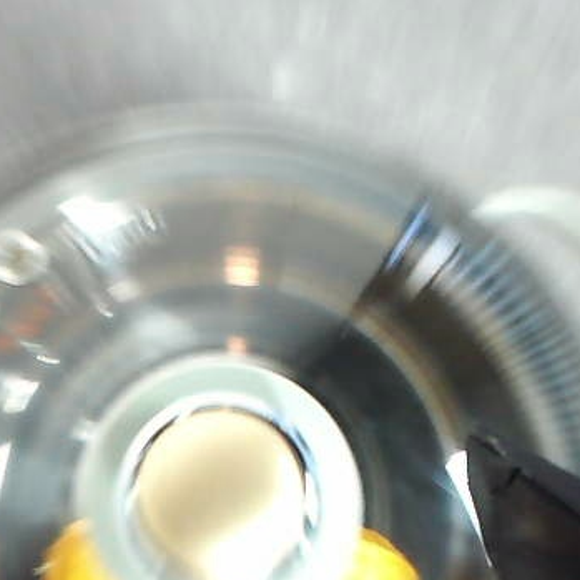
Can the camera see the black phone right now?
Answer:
No.
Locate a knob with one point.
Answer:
(220,482)
